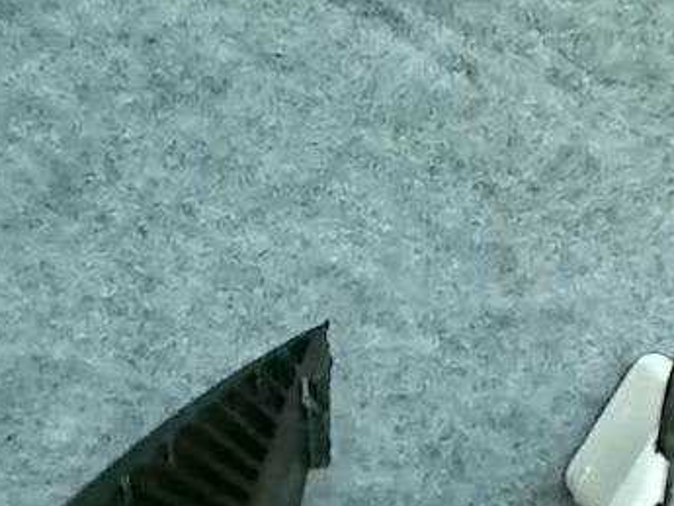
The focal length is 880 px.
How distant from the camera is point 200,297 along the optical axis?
147 millimetres

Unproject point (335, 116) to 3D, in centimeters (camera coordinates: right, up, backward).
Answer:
(0.0, 2.2, -14.2)

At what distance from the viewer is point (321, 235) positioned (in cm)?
14.5

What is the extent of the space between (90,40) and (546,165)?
75 millimetres

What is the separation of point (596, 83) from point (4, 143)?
9.5 centimetres

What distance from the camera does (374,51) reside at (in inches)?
5.51

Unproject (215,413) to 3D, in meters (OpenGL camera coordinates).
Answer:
(-0.015, -0.020, -0.110)

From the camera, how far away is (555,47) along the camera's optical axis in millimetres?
140

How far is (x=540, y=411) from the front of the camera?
151 millimetres

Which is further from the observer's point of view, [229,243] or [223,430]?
[229,243]

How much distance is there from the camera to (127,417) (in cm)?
15.1

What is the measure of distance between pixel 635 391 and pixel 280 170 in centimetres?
6.9

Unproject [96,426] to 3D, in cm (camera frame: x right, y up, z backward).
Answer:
(-4.0, -2.9, -15.1)

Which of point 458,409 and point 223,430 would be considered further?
point 458,409

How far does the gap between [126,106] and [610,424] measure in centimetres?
9.5

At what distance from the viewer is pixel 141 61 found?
0.140 m

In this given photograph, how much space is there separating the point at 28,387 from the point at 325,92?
69 mm

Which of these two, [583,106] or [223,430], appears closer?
[223,430]

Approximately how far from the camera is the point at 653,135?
0.466 feet

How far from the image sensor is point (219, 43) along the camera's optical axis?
140 millimetres

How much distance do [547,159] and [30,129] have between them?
83mm
